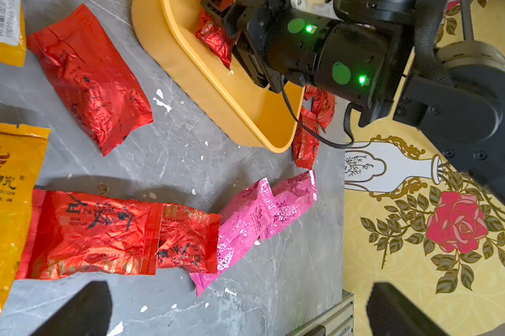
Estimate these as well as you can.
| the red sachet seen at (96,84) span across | 5 cm |
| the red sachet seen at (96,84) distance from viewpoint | 21 cm |
